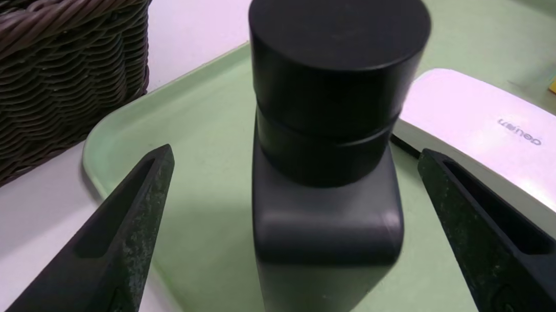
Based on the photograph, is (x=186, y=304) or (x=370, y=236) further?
(x=186, y=304)

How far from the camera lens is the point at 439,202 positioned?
11.1 centimetres

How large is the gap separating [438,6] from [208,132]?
24.4 cm

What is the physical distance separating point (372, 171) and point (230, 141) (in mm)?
147

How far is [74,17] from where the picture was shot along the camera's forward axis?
134 millimetres

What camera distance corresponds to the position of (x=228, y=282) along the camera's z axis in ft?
0.53

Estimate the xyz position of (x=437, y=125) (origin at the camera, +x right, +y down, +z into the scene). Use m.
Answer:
(0.088, -0.017, 0.183)

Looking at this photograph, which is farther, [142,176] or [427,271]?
[427,271]

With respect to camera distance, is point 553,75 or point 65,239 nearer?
point 65,239

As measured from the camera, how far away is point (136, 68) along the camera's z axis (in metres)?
0.20

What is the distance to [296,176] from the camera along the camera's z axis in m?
0.07

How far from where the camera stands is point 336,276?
7.7 cm

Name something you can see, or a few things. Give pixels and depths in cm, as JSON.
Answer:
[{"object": "white case", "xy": [500, 151], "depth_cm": 17.0}]

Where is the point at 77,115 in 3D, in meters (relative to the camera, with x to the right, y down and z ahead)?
(-0.121, -0.024, 0.197)

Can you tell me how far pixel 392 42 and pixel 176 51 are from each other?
0.25m

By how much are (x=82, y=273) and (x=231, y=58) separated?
0.21m

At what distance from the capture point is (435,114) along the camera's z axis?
0.621 feet

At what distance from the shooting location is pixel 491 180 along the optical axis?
0.552 ft
